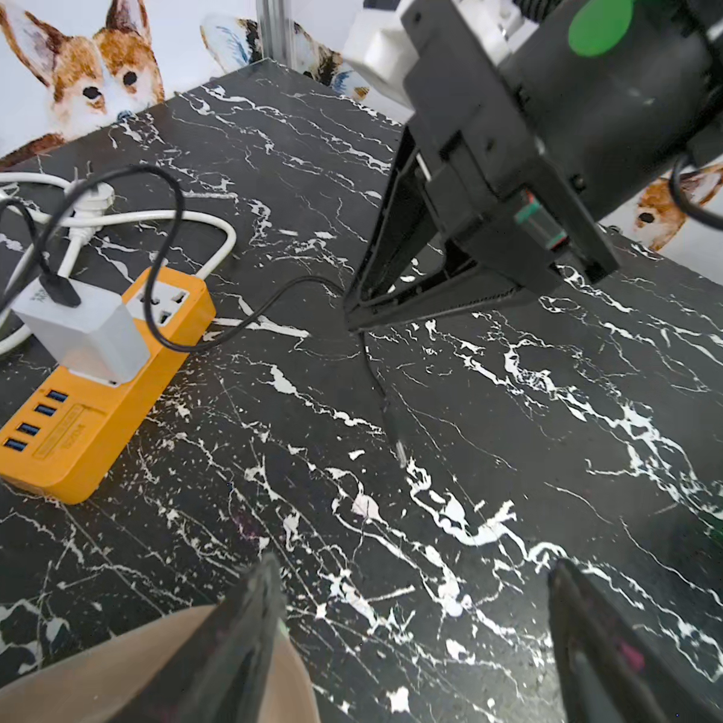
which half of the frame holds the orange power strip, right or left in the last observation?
Left.
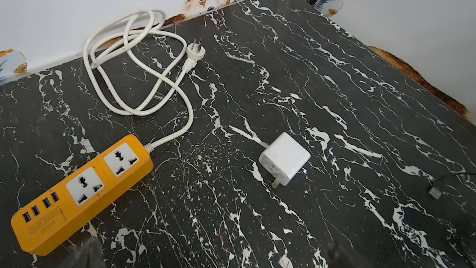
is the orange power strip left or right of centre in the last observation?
Left.
